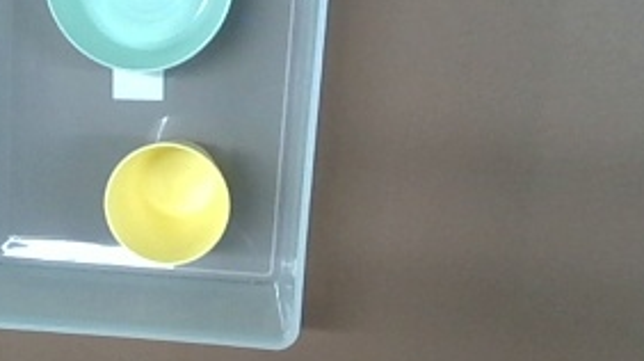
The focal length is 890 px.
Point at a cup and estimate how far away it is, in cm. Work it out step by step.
Position in the image: (165, 197)
Edge pixels: (103, 203), (229, 203)
Span in the image = 229 − 103 = 126 px
True span ≈ 7.9 cm
Distance from the camera = focal length × true span ÷ span in the image = 890 × 7.9 ÷ 126 = 55.8 cm
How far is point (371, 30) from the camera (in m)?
0.604
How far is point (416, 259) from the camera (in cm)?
63.2
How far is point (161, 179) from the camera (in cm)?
56.7
